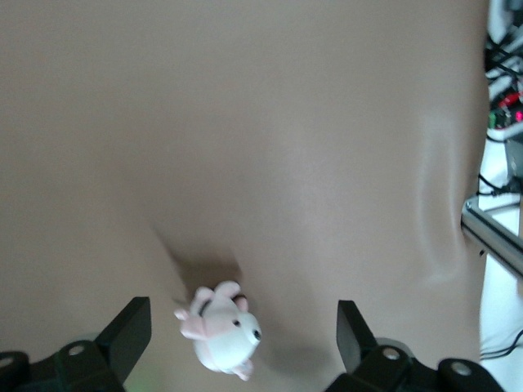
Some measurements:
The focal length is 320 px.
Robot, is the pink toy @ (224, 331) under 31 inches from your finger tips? Yes
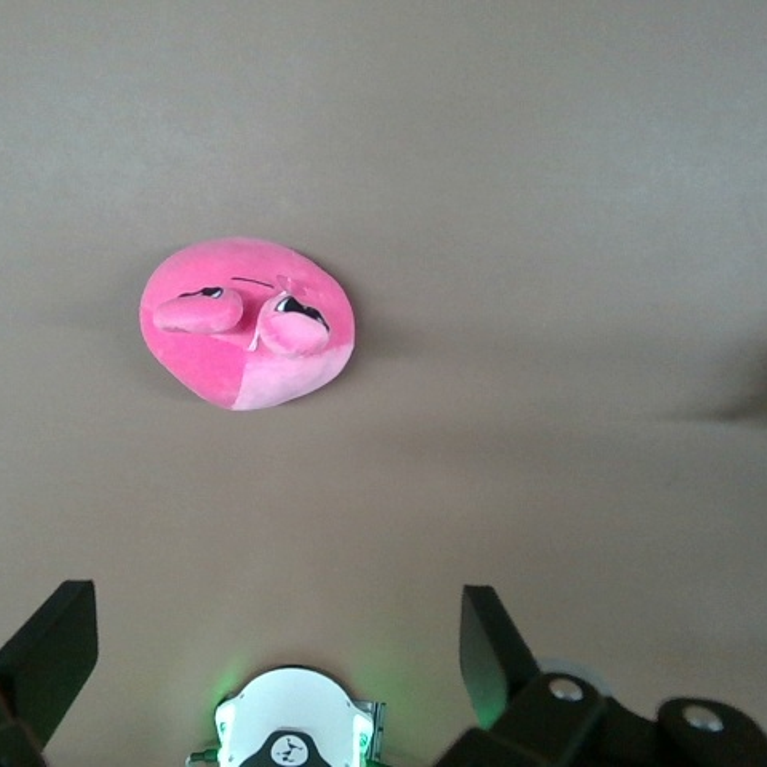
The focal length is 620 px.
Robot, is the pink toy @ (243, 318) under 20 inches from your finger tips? Yes
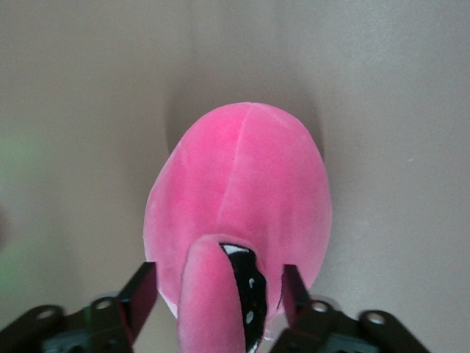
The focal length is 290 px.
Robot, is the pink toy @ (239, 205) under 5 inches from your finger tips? Yes
